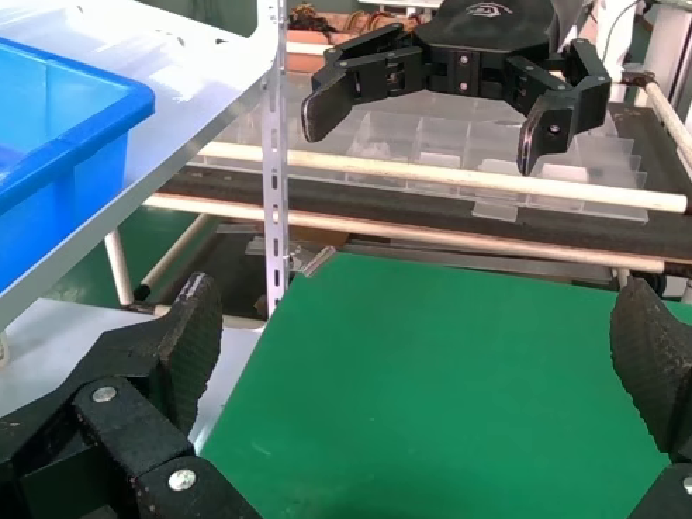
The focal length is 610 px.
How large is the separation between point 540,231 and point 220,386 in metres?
0.560

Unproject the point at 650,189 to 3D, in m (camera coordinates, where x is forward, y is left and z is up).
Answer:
(1.012, -0.522, 0.120)

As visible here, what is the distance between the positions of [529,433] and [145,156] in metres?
0.442

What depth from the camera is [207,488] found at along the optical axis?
8.7cm

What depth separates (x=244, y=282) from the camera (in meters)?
1.592

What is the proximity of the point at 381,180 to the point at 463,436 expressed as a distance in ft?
1.958

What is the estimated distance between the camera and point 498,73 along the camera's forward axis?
319 mm

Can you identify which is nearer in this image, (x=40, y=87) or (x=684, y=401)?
(x=684, y=401)

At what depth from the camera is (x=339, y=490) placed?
0.547m

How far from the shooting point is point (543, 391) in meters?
0.656

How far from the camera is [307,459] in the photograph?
0.574 metres

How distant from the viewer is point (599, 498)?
54.5cm

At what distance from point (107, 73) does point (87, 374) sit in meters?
0.305

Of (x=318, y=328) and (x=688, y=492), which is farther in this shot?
(x=318, y=328)

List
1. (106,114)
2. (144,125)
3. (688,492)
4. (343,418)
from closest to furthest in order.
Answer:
(688,492)
(106,114)
(144,125)
(343,418)

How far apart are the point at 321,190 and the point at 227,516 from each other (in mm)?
1041

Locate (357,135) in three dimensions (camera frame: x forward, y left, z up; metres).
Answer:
(1.191, -0.026, 0.240)

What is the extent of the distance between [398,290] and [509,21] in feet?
1.673

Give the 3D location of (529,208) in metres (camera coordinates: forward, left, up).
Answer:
(1.013, -0.310, 0.085)

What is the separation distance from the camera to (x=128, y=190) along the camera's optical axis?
0.404 meters

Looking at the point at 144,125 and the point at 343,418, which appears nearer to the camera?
the point at 144,125

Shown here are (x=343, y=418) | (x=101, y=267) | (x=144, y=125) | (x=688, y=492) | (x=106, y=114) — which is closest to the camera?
(x=688, y=492)

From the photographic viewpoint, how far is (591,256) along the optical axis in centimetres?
97.1
